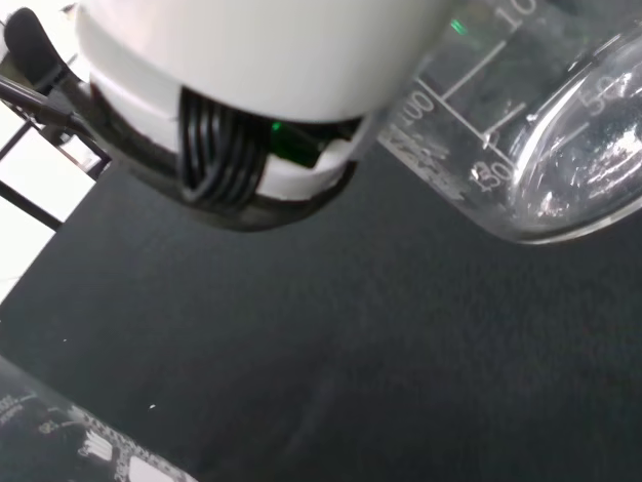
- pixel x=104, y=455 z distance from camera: 0.192 m.
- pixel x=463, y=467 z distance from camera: 0.176 m.
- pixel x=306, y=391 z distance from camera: 0.239 m.
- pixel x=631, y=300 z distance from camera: 0.178 m.
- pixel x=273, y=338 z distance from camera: 0.276 m.
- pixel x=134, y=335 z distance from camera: 0.366 m.
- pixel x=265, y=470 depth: 0.224 m.
